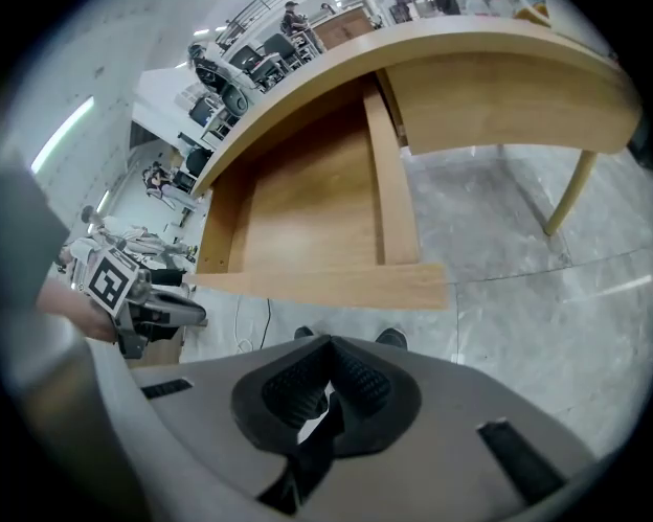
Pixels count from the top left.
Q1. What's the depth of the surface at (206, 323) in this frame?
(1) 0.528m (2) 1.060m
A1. (2)

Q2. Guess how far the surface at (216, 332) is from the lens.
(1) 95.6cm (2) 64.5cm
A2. (1)

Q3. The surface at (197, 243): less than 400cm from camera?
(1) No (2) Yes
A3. (2)

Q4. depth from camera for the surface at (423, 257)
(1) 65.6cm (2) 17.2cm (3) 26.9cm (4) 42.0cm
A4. (4)

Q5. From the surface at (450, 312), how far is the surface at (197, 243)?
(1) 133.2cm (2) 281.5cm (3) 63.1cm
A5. (2)

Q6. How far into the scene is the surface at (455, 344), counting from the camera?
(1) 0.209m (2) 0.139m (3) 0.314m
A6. (3)

